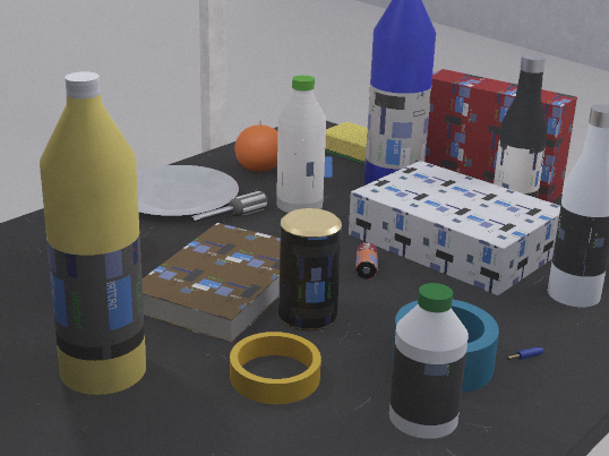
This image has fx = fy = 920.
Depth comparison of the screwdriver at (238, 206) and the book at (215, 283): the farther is the screwdriver.
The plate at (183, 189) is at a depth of 52.8 inches.
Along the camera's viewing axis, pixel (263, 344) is 37.9 inches out.
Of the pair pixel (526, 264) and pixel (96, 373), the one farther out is pixel (526, 264).
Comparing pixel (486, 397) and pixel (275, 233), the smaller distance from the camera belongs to pixel (486, 397).
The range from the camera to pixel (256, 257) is 43.4 inches.
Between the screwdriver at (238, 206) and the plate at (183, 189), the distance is 4.9 inches.
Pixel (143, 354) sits 36.3 inches from the camera.
